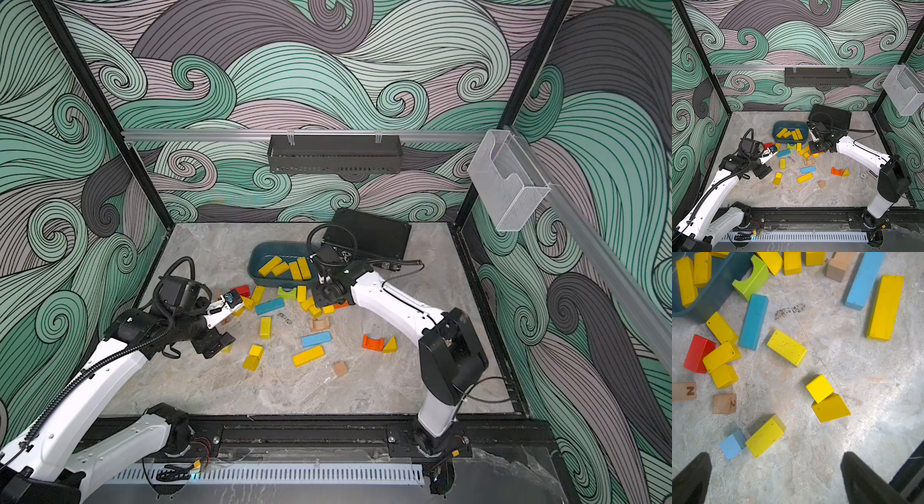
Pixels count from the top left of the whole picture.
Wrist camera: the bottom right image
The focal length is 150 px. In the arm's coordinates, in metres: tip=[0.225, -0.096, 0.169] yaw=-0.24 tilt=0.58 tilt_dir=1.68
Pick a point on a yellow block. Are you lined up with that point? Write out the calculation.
Yellow block: at (831, 408)
Going straight down, the gripper lands at: (797, 410)
Error right in the picture: about 0.051 m
Error up in the picture: about 0.008 m
Picture right, in the arm's axes = (cos(yaw), sin(yaw)) = (cos(-0.24), sin(-0.24)) = (0.971, -0.238)
Picture up, in the arm's axes = (-sin(yaw), cos(yaw)) = (0.238, 0.971)
Move = error right * picture right + error up * picture up = 0.051 * (0.971, -0.238) + 0.008 * (0.238, 0.971) = (0.051, -0.004) m
Target = tip + move = (0.225, -0.096) + (0.051, -0.004) = (0.276, -0.100) m
Length of the move = sqrt(0.051^2 + (-0.004)^2) = 0.051 m
Lined up (within 0.02 m)? 0.051 >= 0.02, so no
